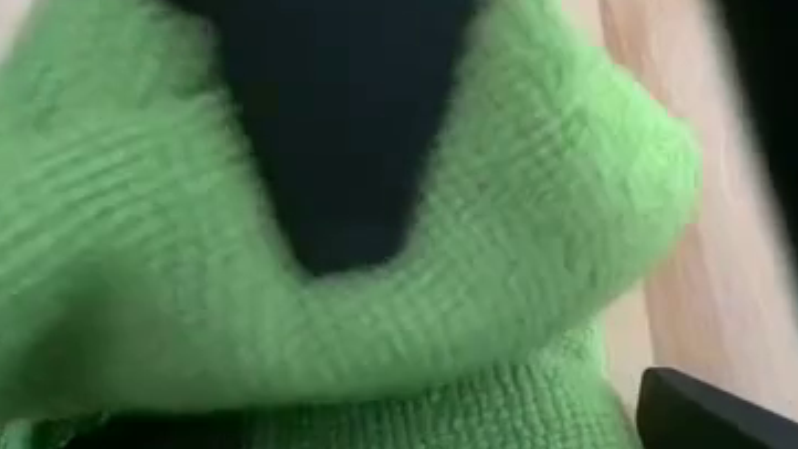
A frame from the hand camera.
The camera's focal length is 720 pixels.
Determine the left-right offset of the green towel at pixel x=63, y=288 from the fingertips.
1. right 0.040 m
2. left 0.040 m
2
